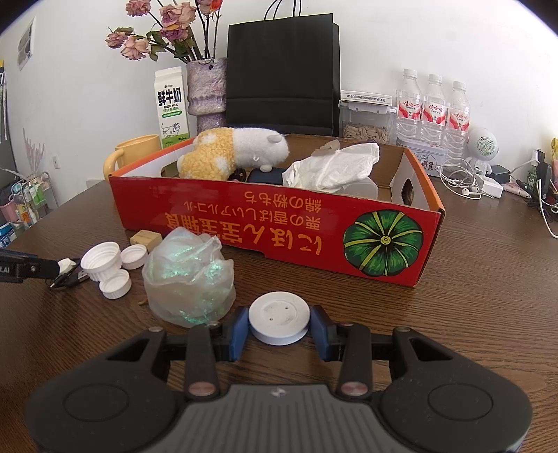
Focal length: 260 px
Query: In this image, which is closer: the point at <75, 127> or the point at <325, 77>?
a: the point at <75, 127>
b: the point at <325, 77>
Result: b
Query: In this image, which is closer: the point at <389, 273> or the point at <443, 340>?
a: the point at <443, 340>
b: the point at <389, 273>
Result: a
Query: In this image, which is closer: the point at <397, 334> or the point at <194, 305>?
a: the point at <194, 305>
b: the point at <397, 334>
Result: b
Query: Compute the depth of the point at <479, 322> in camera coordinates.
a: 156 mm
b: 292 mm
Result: a
